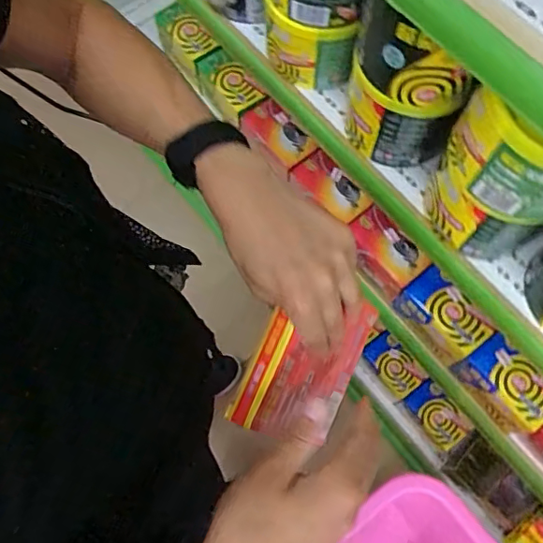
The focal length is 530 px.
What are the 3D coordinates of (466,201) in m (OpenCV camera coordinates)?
(0.190, -0.068, 0.516)

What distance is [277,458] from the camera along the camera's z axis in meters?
0.316

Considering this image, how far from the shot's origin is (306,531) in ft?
0.986

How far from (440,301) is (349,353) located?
390mm

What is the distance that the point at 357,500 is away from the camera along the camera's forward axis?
0.313 metres

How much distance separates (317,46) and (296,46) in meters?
0.026

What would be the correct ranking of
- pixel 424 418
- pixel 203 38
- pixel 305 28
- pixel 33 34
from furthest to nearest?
pixel 424 418
pixel 203 38
pixel 305 28
pixel 33 34

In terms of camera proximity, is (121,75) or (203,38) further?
(203,38)

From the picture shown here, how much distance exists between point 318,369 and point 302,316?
88 millimetres

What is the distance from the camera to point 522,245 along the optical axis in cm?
59.3

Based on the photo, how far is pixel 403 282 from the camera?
844 millimetres

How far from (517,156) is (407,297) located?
1.364ft

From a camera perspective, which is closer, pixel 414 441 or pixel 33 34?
pixel 33 34

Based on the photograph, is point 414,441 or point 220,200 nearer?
point 220,200

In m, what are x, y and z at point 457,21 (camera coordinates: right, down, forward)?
(0.131, -0.176, 0.373)

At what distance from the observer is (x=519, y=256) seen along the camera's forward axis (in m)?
0.597

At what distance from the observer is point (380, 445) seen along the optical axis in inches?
49.03

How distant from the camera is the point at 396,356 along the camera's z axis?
3.844 ft

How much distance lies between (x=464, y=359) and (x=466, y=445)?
0.499 m

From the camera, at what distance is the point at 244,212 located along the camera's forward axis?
14.47 inches

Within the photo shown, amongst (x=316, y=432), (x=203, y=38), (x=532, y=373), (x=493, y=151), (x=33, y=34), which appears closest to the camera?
(x=316, y=432)

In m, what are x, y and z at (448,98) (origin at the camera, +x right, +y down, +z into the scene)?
(0.171, -0.167, 0.512)

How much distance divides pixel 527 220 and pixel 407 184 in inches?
6.59
